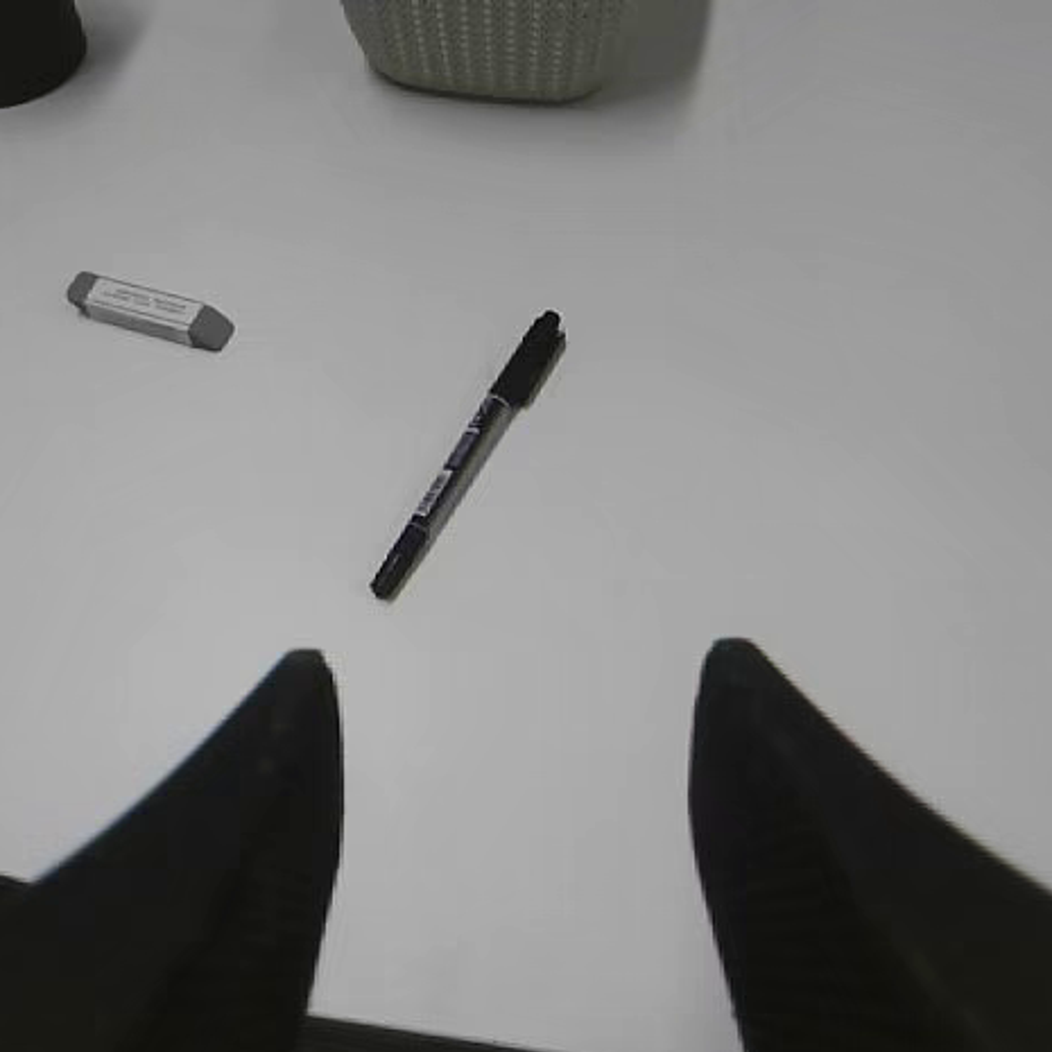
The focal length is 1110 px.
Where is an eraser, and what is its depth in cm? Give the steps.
Pixel: (118, 304)
Edge pixels: (68, 289), (232, 333)
Apparent size = √((232 - 68)² + (333 - 289)²) = 170 px
True size ≈ 6.7 cm
Depth = focal length × true size / apparent size = 1110 × 6.7 / 170 = 43.7 cm
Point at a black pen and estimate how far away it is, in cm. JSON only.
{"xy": [532, 360], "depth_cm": 43.2}
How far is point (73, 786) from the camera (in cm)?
35.2
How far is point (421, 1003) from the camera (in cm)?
32.1
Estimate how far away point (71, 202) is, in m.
0.484
